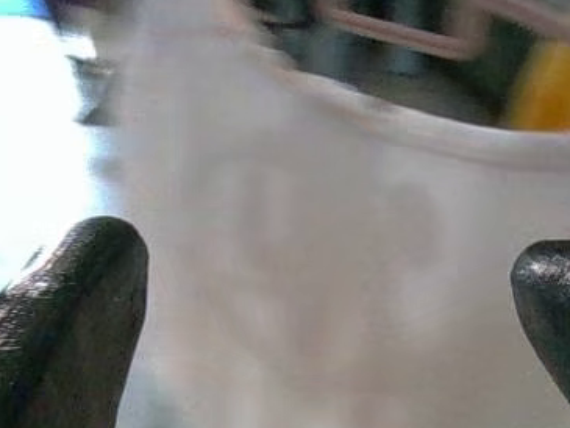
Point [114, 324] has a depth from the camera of 88 millimetres.
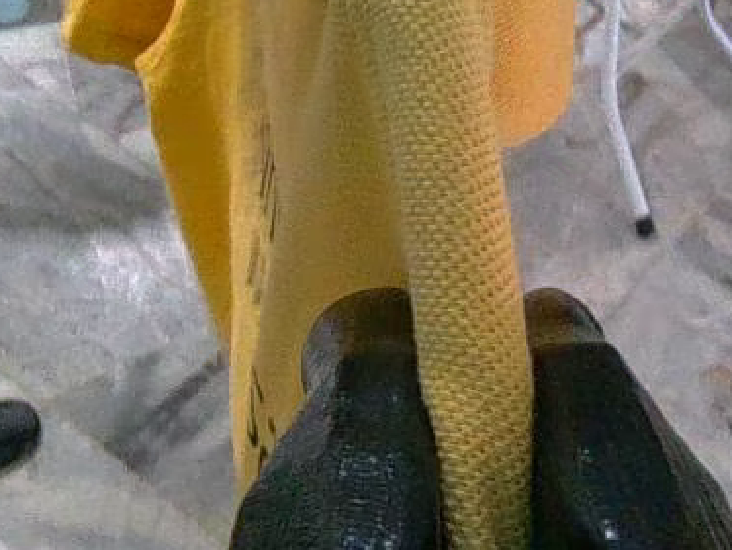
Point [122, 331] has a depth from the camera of 908 millimetres.
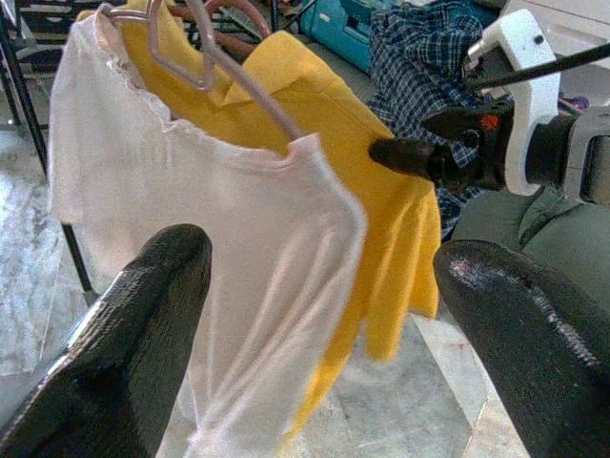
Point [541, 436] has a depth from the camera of 66 millimetres.
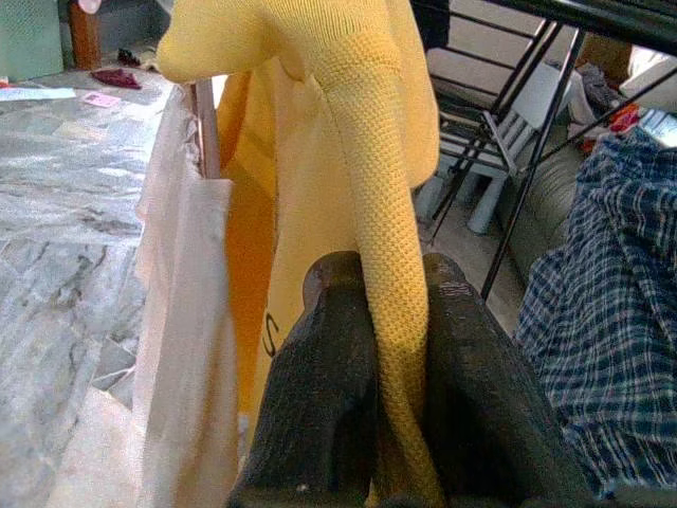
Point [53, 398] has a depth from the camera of 801 millimetres.
